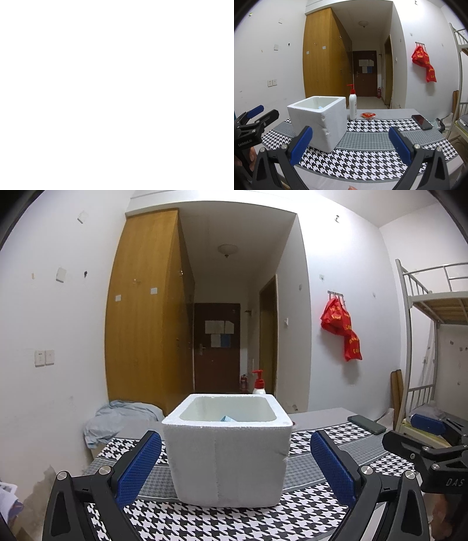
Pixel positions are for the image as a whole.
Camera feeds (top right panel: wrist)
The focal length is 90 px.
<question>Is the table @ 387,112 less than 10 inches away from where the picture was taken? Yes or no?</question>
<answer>No</answer>
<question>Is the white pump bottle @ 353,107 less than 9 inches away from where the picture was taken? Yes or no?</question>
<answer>No</answer>
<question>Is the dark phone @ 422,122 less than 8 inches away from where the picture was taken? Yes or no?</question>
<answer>No</answer>
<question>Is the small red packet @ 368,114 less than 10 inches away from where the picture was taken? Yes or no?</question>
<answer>No</answer>
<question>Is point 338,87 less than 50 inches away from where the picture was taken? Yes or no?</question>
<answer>No</answer>
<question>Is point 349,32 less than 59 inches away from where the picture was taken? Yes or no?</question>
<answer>No</answer>
